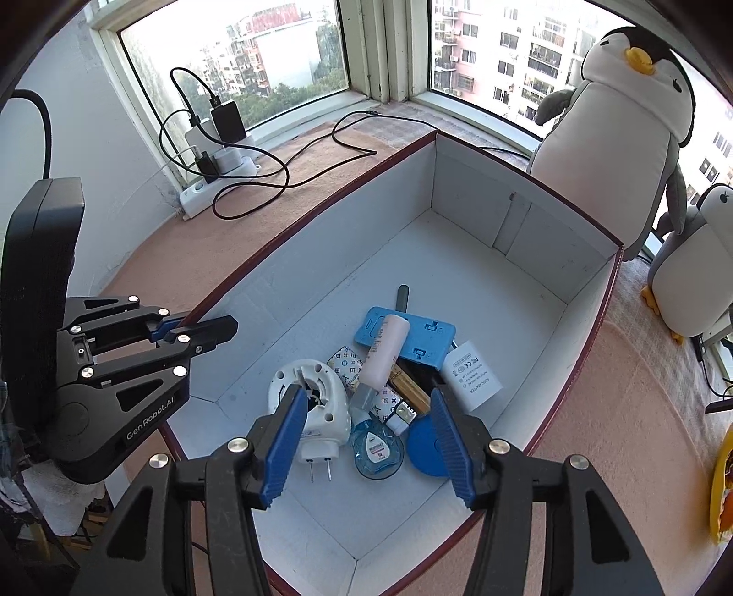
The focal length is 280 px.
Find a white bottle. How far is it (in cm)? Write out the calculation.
Location: (390, 338)
Edges: (359, 408), (399, 317)
Size in the image = sqrt((399 - 359)^2 + (408 - 317)^2) = 99 px
Physical size ≈ 7.3 cm
Distance from the camera = focal length * physical size / size in the image = 280 * 7.3 / 99 = 20.6 cm
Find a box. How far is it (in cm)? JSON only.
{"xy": [492, 255], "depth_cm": 26.6}
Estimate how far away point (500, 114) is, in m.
0.36
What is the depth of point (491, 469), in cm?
6.9
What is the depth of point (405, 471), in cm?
19.2
